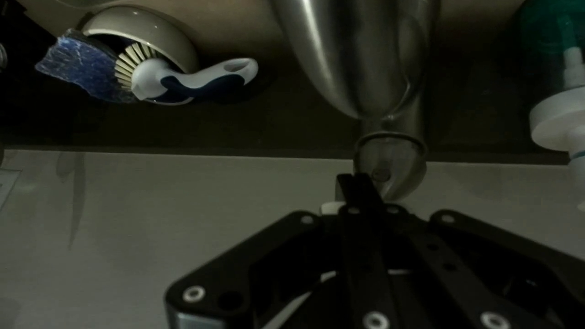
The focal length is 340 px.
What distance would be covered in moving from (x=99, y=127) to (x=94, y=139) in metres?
0.020

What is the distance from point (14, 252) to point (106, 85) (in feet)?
0.921

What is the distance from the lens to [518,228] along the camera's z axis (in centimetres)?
28.1

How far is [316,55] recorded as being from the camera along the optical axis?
9.5 cm

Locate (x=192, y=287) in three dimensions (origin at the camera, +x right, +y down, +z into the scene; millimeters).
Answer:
(-27, 32, 88)

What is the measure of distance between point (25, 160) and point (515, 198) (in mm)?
679

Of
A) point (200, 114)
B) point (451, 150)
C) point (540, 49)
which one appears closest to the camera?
point (540, 49)

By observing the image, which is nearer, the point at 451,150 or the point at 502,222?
the point at 502,222

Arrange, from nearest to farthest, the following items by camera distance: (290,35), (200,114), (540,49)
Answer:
(290,35) < (540,49) < (200,114)

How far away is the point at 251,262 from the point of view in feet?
0.320

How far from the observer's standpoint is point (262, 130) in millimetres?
396

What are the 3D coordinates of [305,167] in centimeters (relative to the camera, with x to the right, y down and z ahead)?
(1.2, 0.3, 37.3)

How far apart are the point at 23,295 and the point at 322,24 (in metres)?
0.529

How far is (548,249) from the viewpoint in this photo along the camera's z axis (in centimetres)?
10.4

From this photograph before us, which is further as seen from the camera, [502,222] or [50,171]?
[50,171]

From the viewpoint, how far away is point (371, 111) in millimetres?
131

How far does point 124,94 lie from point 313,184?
0.261 meters

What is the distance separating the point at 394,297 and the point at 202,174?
36.7 centimetres

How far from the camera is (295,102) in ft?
1.279

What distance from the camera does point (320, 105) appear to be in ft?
1.237

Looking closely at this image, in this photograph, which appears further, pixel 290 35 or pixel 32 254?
pixel 32 254

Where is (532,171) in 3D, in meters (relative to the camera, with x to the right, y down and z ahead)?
(0.209, 0.005, 0.295)

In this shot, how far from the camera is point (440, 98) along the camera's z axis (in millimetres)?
326
